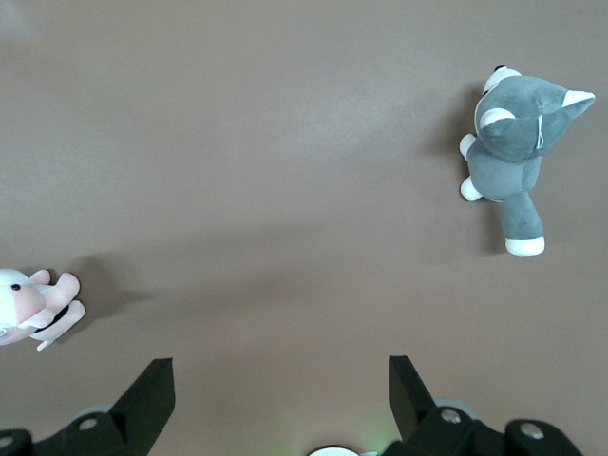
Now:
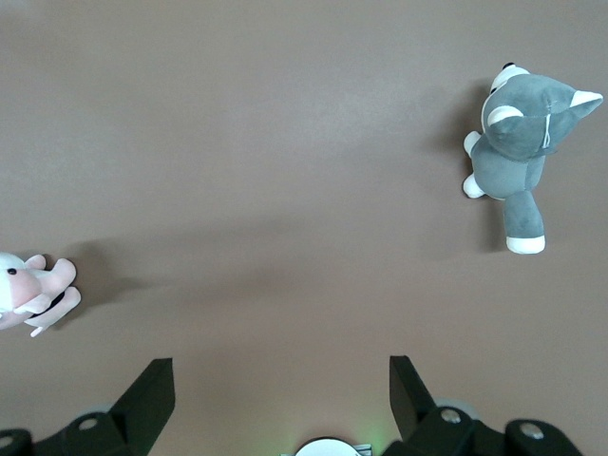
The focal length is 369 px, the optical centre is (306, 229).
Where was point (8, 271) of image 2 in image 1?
[11, 287]
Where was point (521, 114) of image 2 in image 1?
[512, 116]
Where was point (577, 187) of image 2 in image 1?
[576, 186]
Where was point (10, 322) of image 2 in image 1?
[15, 337]
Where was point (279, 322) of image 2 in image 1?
[281, 330]
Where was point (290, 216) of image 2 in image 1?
[288, 224]
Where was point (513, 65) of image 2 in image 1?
[504, 67]
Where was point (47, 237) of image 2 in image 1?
[51, 252]
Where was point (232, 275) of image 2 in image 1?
[232, 284]
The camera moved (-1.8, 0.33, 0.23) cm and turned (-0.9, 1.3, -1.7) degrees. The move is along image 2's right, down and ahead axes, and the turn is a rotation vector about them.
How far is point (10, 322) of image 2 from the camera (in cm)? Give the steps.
In image 1: (15, 337)
Lens distortion: small
Corrected for the turn = (15, 337) rotated by (0.9, -1.3, 1.7) degrees = (-1, 324)
Shift in x = -1 − 10 = -11 px
Pixels from centre = -1 − 306 = -307 px
Depth = (focal length × move right − pixels from centre × move ahead) / shift = (369 × (-1.8) − (-307) × 0.23) / (-11) = (-664.2 − (-70.61)) / (-11) = -593.59 / (-11) = 54.0 cm
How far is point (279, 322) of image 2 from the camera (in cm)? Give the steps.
In image 1: (281, 330)
Lens distortion: small
Corrected for the turn = (281, 330) rotated by (0.9, -1.3, 1.7) degrees = (270, 323)
Shift in x = 270 − 279 = -9 px, too small to triangulate
Estimated depth ≈ 68.4 cm
